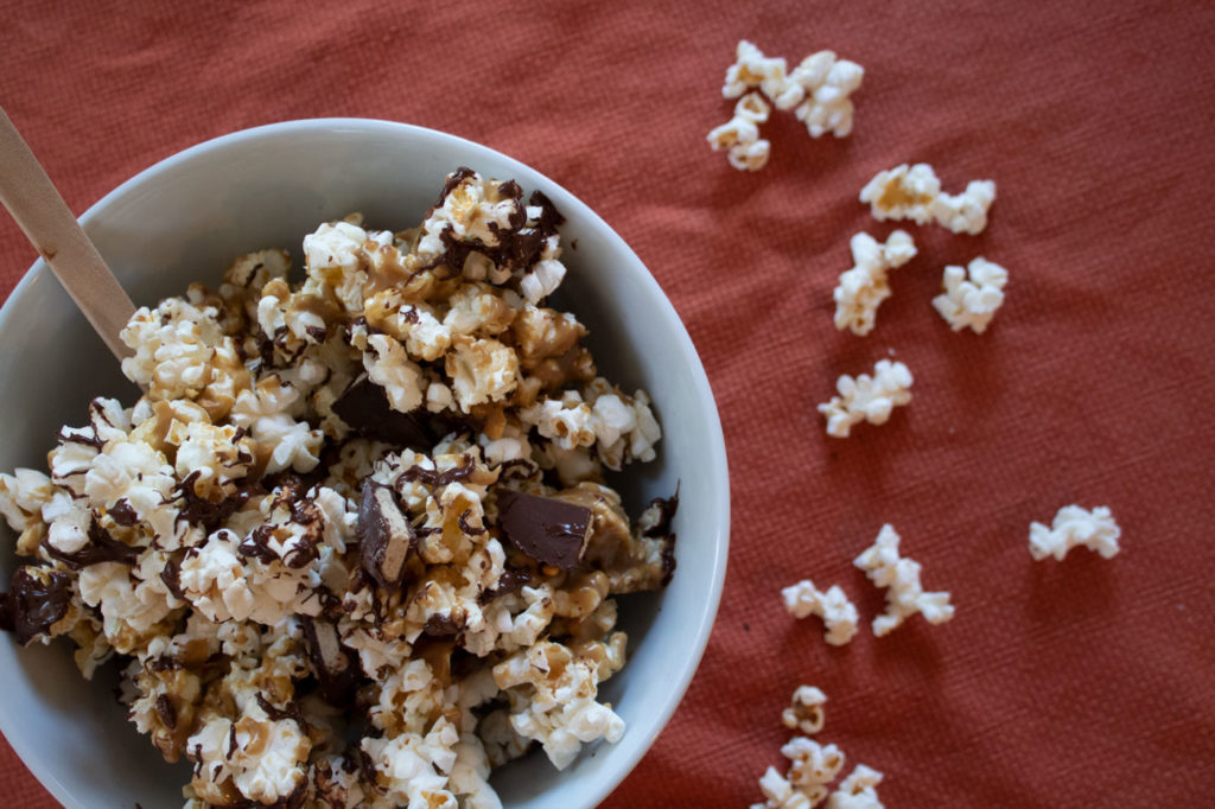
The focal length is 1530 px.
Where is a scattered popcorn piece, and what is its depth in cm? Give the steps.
Position in the image: (927, 199)
Edges: (862, 189), (990, 208)
Size in the image = sqrt((990 - 862)**2 + (208 - 189)**2) = 129 px
Real size ~ 4.1 cm
Depth = focal length * real size / size in the image = 1530 * 4.1 / 129 = 48.6 cm
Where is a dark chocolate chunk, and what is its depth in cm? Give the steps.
Position in the image: (383, 535)
Edges: (374, 482), (390, 588)
Size in the image = sqrt((390 - 374)**2 + (588 - 482)**2) = 107 px
Real size ~ 2.5 cm
Depth = focal length * real size / size in the image = 1530 * 2.5 / 107 = 35.7 cm
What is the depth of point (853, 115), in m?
0.489
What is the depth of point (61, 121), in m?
0.466
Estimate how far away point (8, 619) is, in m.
0.366
